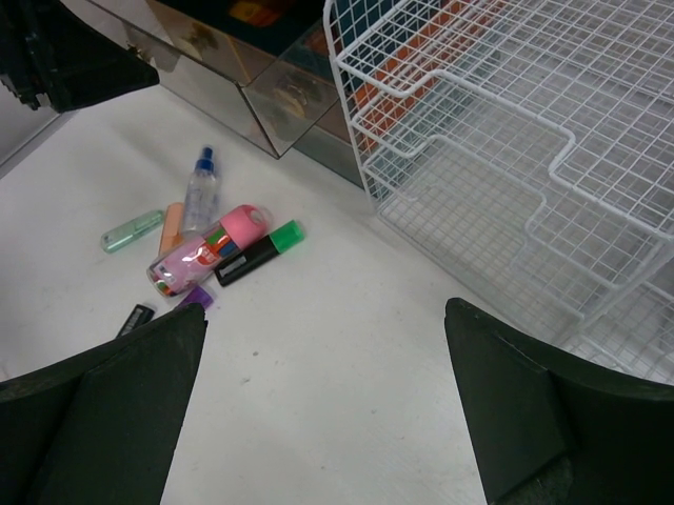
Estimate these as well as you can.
Suppose the photo fades out column by column, beginning on the left. Is the bottle at (179, 268) gone before the middle of the picture?
yes

Bucketing x into two bins where bin 0 is the right half, which does the purple cap at (197, 295) fall in, column 0 or column 1?
column 1

